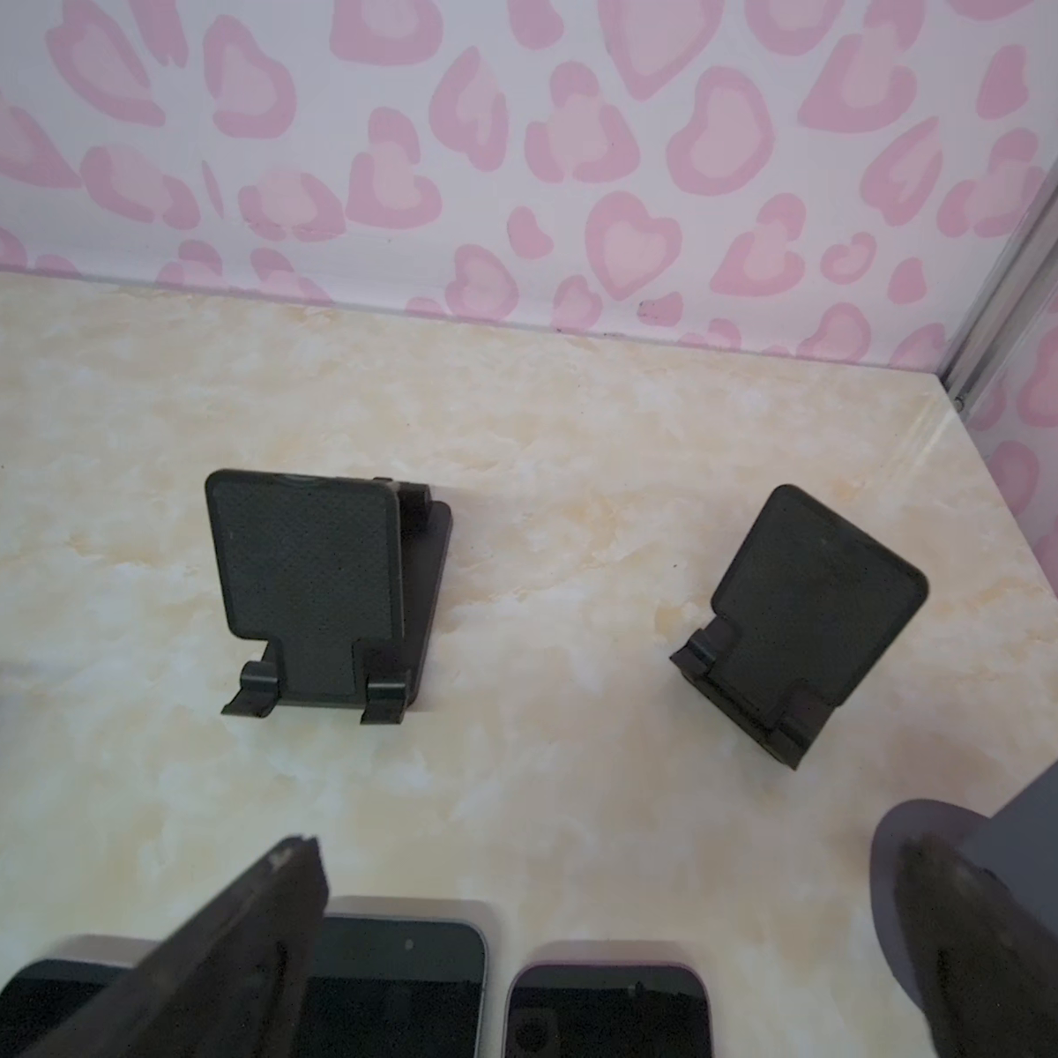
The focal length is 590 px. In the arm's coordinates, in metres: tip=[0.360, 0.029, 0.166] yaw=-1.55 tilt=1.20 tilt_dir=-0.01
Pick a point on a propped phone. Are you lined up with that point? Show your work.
Propped phone: pixel (584, 1008)
Where the gripper would land if it went straight down: (560, 992)
Gap right in the image ≈ 0.009 m
Gap up in the image ≈ -0.004 m
Image right, in the arm's axes = (cos(yaw), sin(yaw)) = (cos(-1.55), sin(-1.55)) = (0.021, -1.000)
Image up, in the arm's axes = (-sin(yaw), cos(yaw)) = (1.000, 0.021)
Move = gap right × image right + gap up × image up = 0.009 × (0.021, -1.000) + (-0.004) × (1.000, 0.021) = (-0.004, -0.009) m
New position = tip + move = (0.360, 0.029) + (-0.004, -0.009) = (0.356, 0.020) m
Distance to move = √((-0.004)² + (-0.009)²) = 0.010 m
Lined up (within 0.02 m)? 0.010 < 0.02, so yes
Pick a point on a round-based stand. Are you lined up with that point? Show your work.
Round-based stand: pixel (920, 817)
Where the gripper would land if it went straight down: (560, 992)
Gap right in the image ≈ 0.158 m
Gap up in the image ≈ 0.061 m
Image right, in the arm's axes = (cos(yaw), sin(yaw)) = (cos(-1.55), sin(-1.55)) = (0.021, -1.000)
Image up, in the arm's axes = (-sin(yaw), cos(yaw)) = (1.000, 0.021)
Move = gap right × image right + gap up × image up = 0.158 × (0.021, -1.000) + 0.061 × (1.000, 0.021) = (0.064, -0.157) m
New position = tip + move = (0.360, 0.029) + (0.064, -0.157) = (0.424, -0.128) m
Distance to move = √(0.064² + (-0.157)²) = 0.170 m
Lined up (within 0.02 m)? 0.170 ≥ 0.02, so no
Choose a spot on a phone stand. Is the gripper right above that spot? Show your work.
Phone stand: pixel (814, 600)
Where the gripper would land if it went straight down: (560, 992)
Gap right in the image ≈ 0.096 m
Gap up in the image ≈ 0.116 m
Image right, in the arm's axes = (cos(yaw), sin(yaw)) = (cos(-1.55), sin(-1.55)) = (0.021, -1.000)
Image up, in the arm's axes = (-sin(yaw), cos(yaw)) = (1.000, 0.021)
Move = gap right × image right + gap up × image up = 0.096 × (0.021, -1.000) + 0.116 × (1.000, 0.021) = (0.118, -0.094) m
New position = tip + move = (0.360, 0.029) + (0.118, -0.094) = (0.478, -0.065) m
Distance to move = √(0.118² + (-0.094)²) = 0.151 m
Lined up (within 0.02 m)? 0.151 ≥ 0.02, so no
